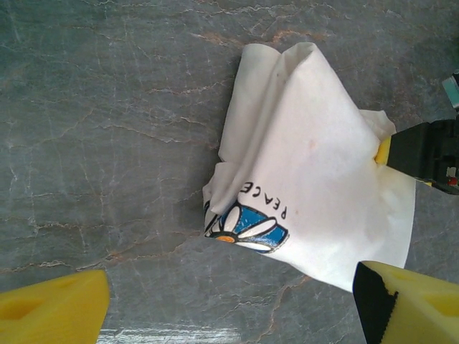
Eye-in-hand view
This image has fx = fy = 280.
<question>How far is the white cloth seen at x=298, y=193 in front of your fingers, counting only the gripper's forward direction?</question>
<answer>13.2 centimeters.</answer>
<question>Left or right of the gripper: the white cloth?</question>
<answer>Right.</answer>
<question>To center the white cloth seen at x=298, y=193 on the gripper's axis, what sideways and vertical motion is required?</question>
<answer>Right by 5.6 centimeters; down by 4.4 centimeters.</answer>
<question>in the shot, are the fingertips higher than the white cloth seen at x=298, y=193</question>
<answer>No.</answer>
